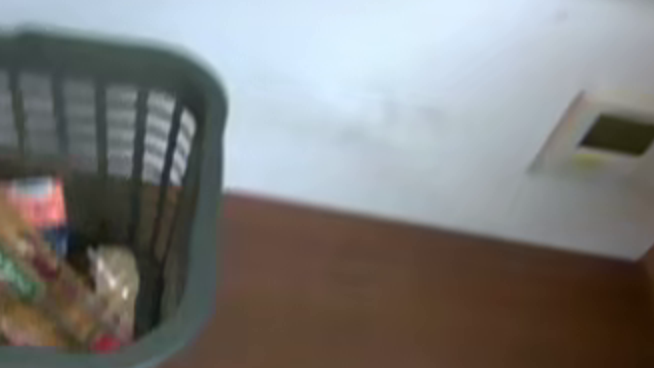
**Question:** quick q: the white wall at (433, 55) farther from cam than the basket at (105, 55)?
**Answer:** yes

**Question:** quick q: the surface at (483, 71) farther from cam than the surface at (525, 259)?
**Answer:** no

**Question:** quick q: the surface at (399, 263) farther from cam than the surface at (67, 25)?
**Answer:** yes

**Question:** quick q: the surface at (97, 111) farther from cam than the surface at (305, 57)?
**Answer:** no

